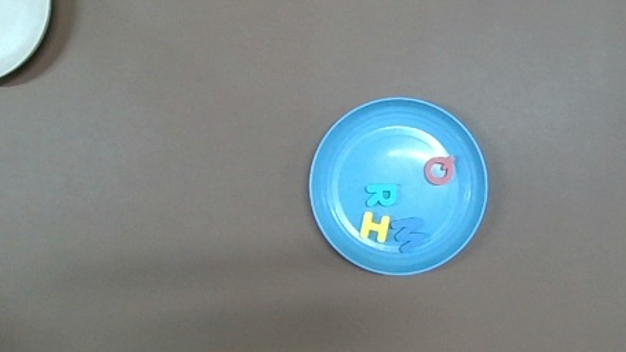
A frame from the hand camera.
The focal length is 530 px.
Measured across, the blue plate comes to 0.197 meters.
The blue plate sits 0.607 meters from the camera.
